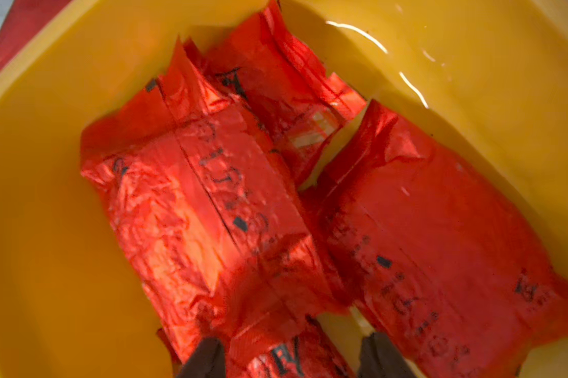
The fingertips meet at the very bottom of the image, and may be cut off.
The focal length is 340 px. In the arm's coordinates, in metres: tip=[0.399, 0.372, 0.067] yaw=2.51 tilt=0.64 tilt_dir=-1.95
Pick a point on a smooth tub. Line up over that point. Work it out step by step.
Smooth tub: at (19, 123)
Spot straight below the gripper: (302, 333)
Offset right in the picture: about -0.084 m
Offset up in the picture: about 0.061 m
Picture right, in the arm's axes = (cos(yaw), sin(yaw)) = (cos(2.51), sin(2.51)) = (-0.807, 0.590)
Picture up, in the arm's axes = (-sin(yaw), cos(yaw)) = (-0.590, -0.807)
Move = offset right * picture right + offset up * picture up = -0.084 * (-0.807, 0.590) + 0.061 * (-0.590, -0.807) = (0.032, -0.099) m
Target = tip + move = (0.399, 0.372) + (0.032, -0.099) = (0.431, 0.273) m
Length of the move = sqrt(0.032^2 + (-0.099)^2) = 0.104 m
Already lined up (within 0.02 m)? 0.104 >= 0.02, so no
